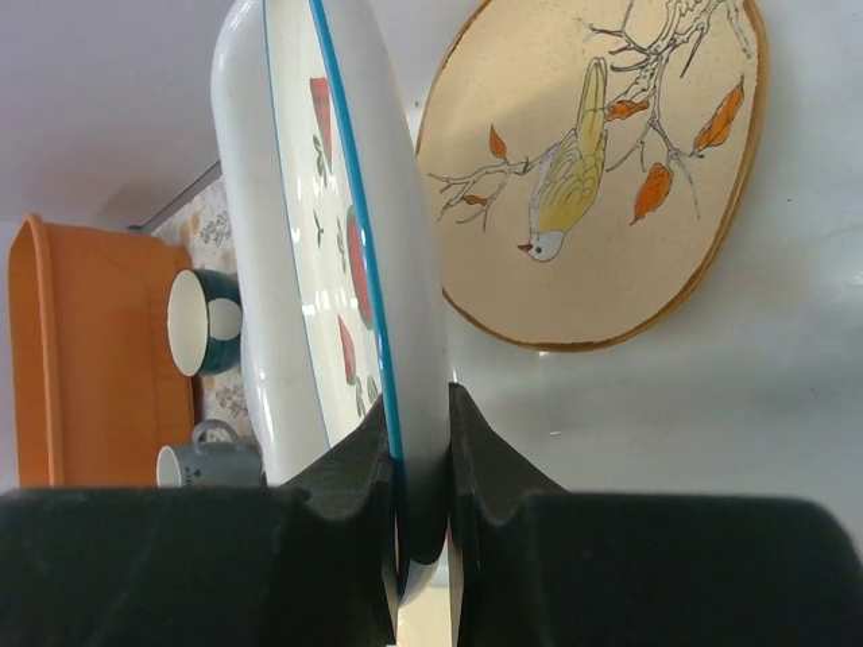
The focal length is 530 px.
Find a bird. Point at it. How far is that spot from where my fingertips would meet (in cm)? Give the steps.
Where the fingertips would meet: pixel (426, 397), depth: about 14.9 cm
Bird: pixel (573, 165), depth: about 27.0 cm
Forward = object depth - fingertip depth = 27.0 - 14.9 = 12.1 cm
Right of the fingertips: about 7.4 cm
Down from the fingertips: about -10.3 cm
Total distance = sqrt(forward^2 + right^2 + down^2) = sqrt(12.1^2 + 7.4^2 + (-10.3)^2) = 17.5 cm
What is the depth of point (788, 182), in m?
0.21
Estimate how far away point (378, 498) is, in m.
0.07
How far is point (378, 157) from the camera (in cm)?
9.0
